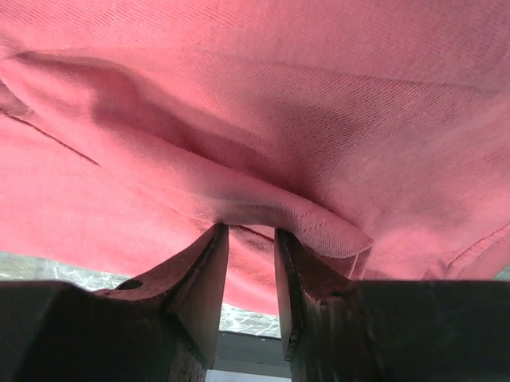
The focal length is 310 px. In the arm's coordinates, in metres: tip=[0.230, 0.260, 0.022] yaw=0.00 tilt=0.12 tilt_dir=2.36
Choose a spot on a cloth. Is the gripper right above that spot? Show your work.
Cloth: at (343, 123)
Where the gripper would land: (250, 228)
Gap right in the picture: about 0.033 m
Gap up in the picture: about 0.060 m
Picture right, in the arm's axes = (cos(yaw), sin(yaw)) = (cos(0.00), sin(0.00)) = (1.000, 0.000)
Picture up, in the arm's axes = (-sin(yaw), cos(yaw)) = (0.000, 1.000)
Move = gap right * picture right + gap up * picture up = 0.033 * (1.000, 0.000) + 0.060 * (0.000, 1.000) = (0.033, 0.060) m
Goal = tip + move = (0.230, 0.260) + (0.033, 0.060) = (0.263, 0.320) m
Length of the move = sqrt(0.033^2 + 0.060^2) = 0.068 m
Lined up (within 0.02 m)? 0.068 >= 0.02, so no
